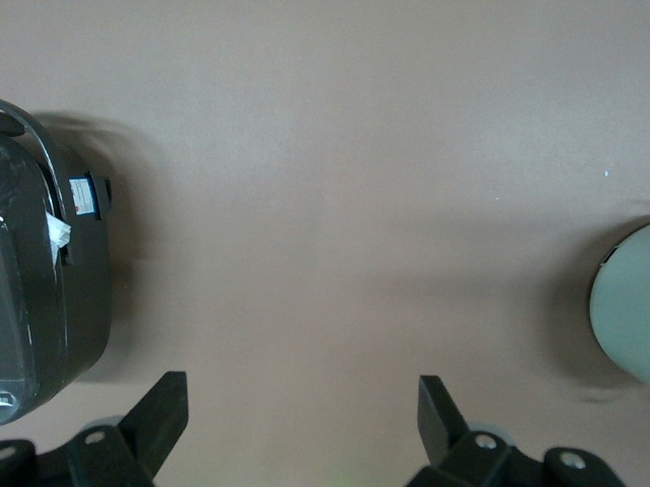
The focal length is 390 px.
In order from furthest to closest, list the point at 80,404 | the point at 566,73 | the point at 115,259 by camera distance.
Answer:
the point at 80,404 > the point at 115,259 > the point at 566,73

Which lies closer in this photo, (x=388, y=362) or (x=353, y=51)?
(x=353, y=51)

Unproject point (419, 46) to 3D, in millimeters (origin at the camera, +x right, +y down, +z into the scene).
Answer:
(125, -275, 532)

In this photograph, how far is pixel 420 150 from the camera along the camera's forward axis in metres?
0.56

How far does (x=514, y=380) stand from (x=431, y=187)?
334mm

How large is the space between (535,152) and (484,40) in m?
0.17

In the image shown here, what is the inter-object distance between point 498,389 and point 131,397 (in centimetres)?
58.9

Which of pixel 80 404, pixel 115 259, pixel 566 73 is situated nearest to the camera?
pixel 566 73

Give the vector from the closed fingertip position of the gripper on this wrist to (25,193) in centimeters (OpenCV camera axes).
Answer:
(-32.0, -12.2, 26.2)

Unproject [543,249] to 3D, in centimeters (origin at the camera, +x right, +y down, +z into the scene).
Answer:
(31.8, 0.2, 57.8)

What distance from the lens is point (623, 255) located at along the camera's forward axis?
1.725 feet

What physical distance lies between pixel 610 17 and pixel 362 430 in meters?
0.69

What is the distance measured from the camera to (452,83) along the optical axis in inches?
21.26

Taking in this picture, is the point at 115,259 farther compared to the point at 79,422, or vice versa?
the point at 79,422

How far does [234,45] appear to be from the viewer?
538 millimetres

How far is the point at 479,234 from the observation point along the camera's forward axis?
1.889ft

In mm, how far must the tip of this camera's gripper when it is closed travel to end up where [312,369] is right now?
474

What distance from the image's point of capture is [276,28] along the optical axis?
533 millimetres

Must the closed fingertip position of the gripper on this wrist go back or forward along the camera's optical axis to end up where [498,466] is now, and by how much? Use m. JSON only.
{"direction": "back", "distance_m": 0.069}

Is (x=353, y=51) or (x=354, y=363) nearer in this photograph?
(x=353, y=51)

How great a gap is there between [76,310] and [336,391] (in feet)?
1.26

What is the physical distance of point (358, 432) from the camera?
63.6 cm

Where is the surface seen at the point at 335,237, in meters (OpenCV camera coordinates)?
(0.011, -0.015, 0.582)

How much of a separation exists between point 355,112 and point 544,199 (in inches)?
11.79

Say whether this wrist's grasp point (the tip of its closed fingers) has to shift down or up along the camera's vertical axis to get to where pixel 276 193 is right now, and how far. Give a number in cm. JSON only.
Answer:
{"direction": "up", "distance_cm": 14.2}

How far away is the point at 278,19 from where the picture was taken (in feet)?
1.74

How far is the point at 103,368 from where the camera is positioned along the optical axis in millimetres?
628
